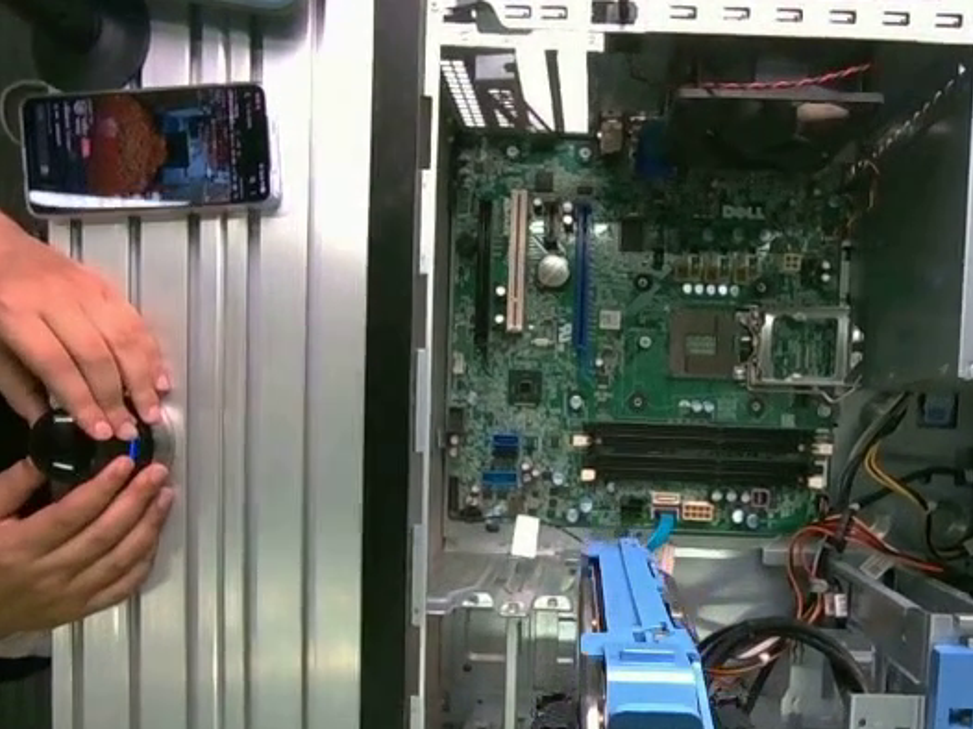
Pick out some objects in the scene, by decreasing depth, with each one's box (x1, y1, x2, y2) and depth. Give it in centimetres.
- smartphone: [22, 83, 279, 218]; 46.3 cm
- green motherboard: [444, 139, 851, 535]; 46.1 cm

